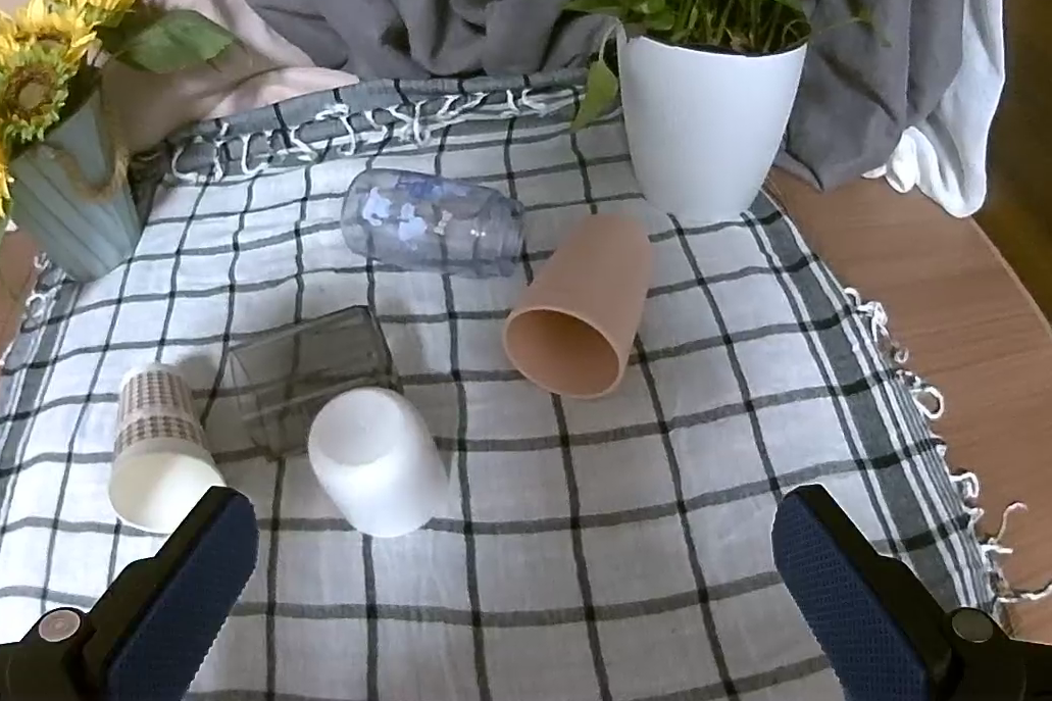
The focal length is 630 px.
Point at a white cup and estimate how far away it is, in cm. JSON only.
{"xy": [371, 449], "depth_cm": 30.0}
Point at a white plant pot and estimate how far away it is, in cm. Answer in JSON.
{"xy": [706, 117], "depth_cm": 40.3}
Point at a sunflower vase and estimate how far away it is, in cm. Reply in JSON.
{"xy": [71, 187], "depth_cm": 42.9}
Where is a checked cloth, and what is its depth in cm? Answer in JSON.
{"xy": [569, 684], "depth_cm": 27.1}
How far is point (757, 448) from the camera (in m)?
0.349
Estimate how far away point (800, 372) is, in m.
0.380
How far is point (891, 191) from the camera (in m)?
0.502
